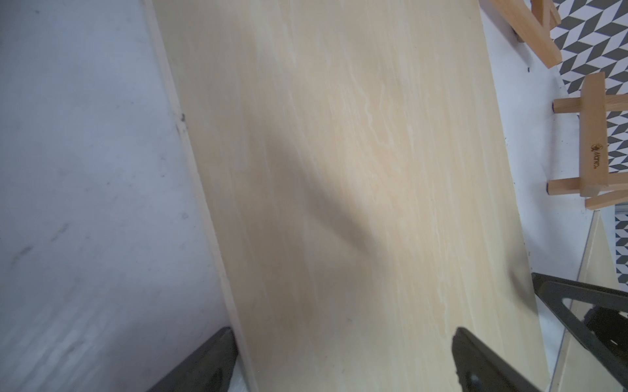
- How much distance separates the camera from the spot at pixel x=331, y=253? Give it in mm. No need to be exact. Return JSON.
- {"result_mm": 123}
- Is the spot at pixel x=89, y=325 less than 40mm from the camera? Return JSON.
- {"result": false}
- What's the z-distance of the spot at pixel x=419, y=265 from the camera? Give it in mm. No need to be exact. Return JSON.
- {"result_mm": 157}
- Camera-to-spot at pixel x=288, y=104 range? Give it in mm. No need to be exact. Return JSON.
- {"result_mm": 116}
